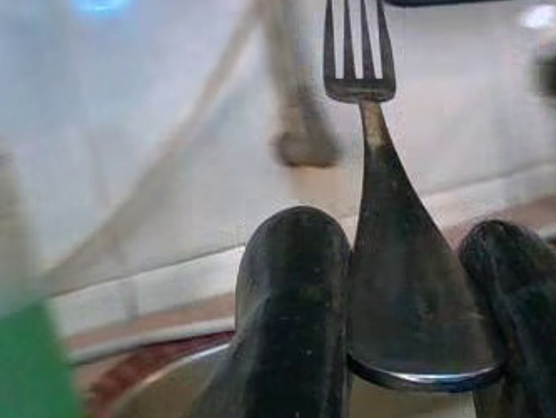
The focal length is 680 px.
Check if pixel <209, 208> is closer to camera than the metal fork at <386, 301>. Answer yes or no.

No

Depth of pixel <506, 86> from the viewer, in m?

Around 0.658 m

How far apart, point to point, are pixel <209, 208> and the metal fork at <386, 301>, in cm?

Around 49.4 cm

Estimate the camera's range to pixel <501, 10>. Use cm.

Around 64.8 cm

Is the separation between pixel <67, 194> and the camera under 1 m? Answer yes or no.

Yes

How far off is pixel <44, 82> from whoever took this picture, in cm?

Around 53.2 cm

